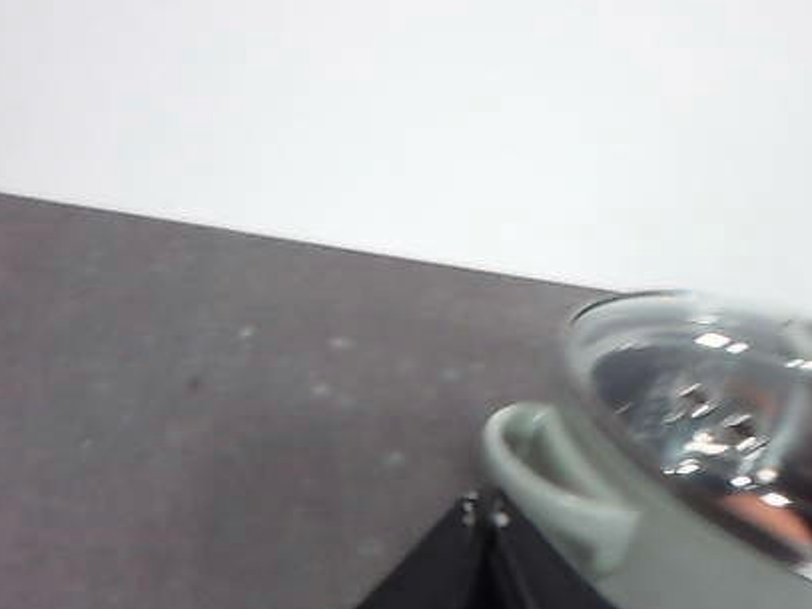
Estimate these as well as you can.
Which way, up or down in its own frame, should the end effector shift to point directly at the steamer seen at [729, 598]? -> down
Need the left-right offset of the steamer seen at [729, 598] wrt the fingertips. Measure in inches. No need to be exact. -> right 3 in
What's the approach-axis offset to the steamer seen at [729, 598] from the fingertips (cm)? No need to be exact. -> about 13 cm
